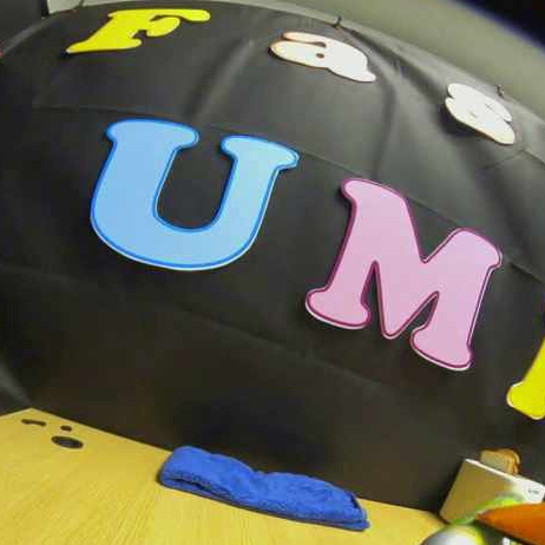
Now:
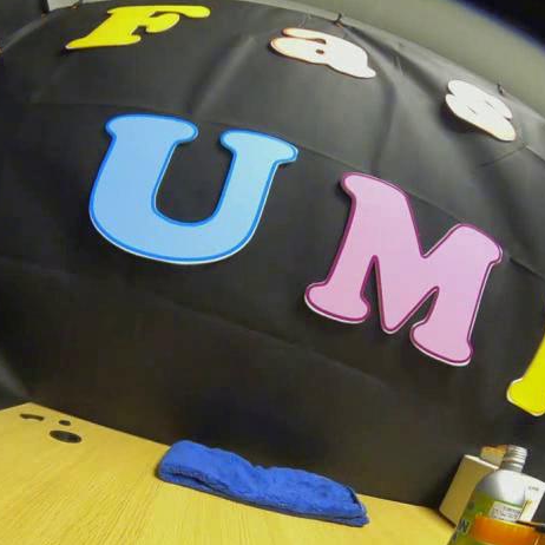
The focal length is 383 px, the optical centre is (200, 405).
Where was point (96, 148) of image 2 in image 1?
[97, 153]
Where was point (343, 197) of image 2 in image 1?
[344, 202]
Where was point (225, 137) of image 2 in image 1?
[226, 142]
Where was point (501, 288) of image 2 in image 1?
[501, 292]
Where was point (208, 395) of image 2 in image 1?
[209, 401]
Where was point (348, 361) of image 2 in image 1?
[349, 366]
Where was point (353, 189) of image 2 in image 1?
[353, 194]
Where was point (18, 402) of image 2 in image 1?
[19, 408]
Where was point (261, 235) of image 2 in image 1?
[262, 241]
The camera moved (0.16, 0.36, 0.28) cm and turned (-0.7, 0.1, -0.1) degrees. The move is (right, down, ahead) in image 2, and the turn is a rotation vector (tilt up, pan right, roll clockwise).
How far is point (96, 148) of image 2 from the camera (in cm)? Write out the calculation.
Same point in image 1: (97, 153)
Lens distortion: too large to triangulate
Depth ≈ 53.6 cm
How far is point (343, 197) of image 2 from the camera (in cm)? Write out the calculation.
Same point in image 1: (344, 202)
Lens distortion: too large to triangulate
Depth ≈ 57.3 cm
